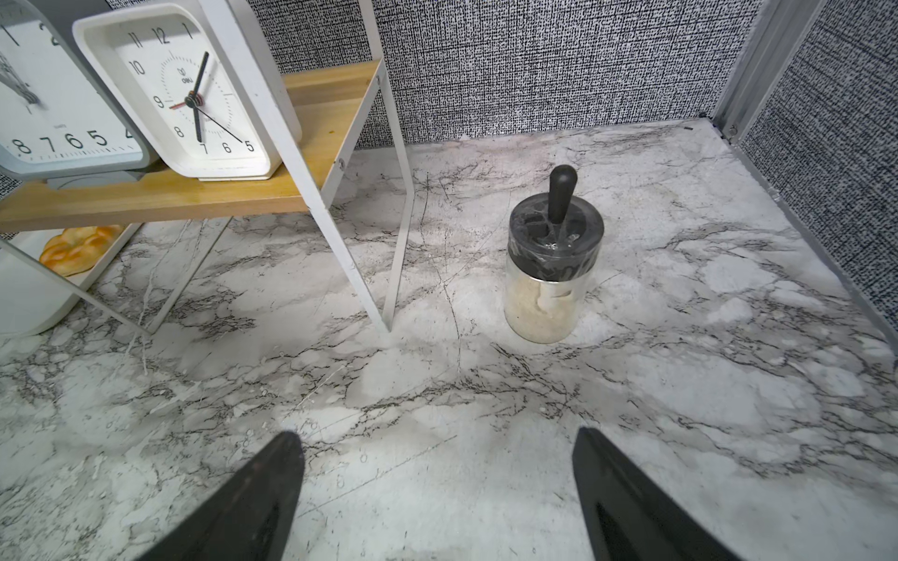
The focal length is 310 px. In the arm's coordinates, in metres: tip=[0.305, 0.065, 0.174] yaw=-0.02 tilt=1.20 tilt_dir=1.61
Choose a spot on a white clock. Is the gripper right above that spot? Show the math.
White clock: at (151, 47)
Spot straight below the gripper: (475, 520)
Offset right in the picture ≈ -0.153 m
Offset up in the picture ≈ 0.176 m
Picture right, in the arm's axes = (cos(yaw), sin(yaw)) = (cos(-0.02), sin(-0.02)) = (1.000, -0.020)
Picture up, in the arm's axes = (-sin(yaw), cos(yaw)) = (0.020, 1.000)
Move = offset right * picture right + offset up * picture up = -0.153 * (1.000, -0.020) + 0.176 * (0.020, 1.000) = (-0.149, 0.179) m
New position = tip + move = (0.305, 0.065) + (-0.149, 0.179) = (0.156, 0.244) m
Length of the move = sqrt((-0.149)^2 + 0.179^2) = 0.233 m
Lined up (within 0.02 m)? 0.233 >= 0.02, so no
